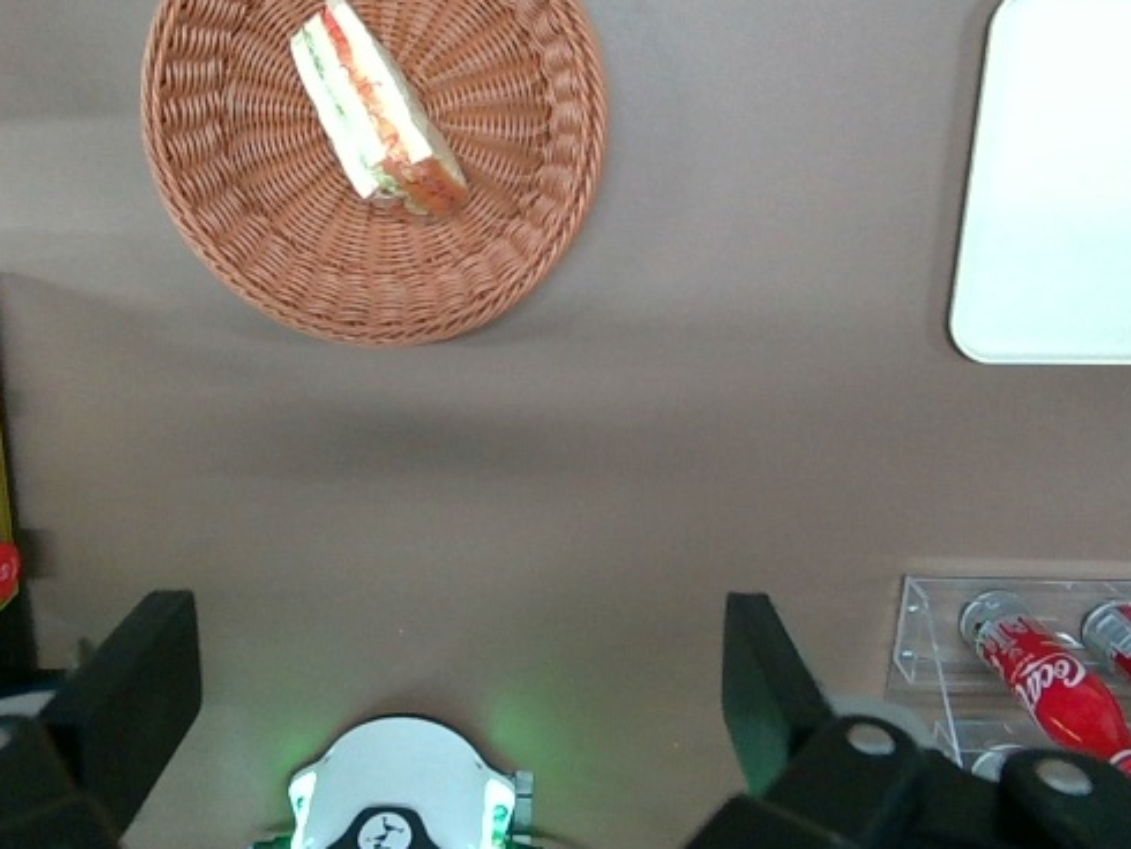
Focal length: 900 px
### Which would you need a smaller bag to carry, the sandwich or the wicker basket located at (469, 3)?
The sandwich

### When grasped by the same hand, would the sandwich stick out less far from the fingers than the wicker basket located at (469, 3)?
Yes

